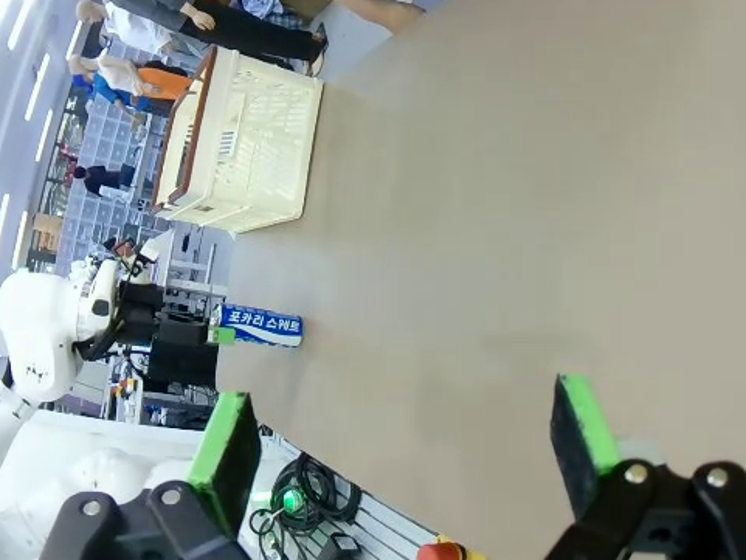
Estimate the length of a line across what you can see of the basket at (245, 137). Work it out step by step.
Real size ≈ 19.3 cm
Edges: (199, 133), (309, 165)
Apparent size = √((309 − 199)² + (165 − 133)²) = 115 px
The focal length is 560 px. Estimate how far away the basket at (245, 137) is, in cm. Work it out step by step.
Distance = focal length × real size / apparent size = 560 × 19.3 / 115 = 94.0 cm
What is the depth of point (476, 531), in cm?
43.3
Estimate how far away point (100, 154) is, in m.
5.156
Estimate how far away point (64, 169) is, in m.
5.066
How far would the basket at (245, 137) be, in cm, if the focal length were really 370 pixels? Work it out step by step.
Distance = focal length × real size / apparent size = 370 × 19.3 / 115 = 62.1 cm
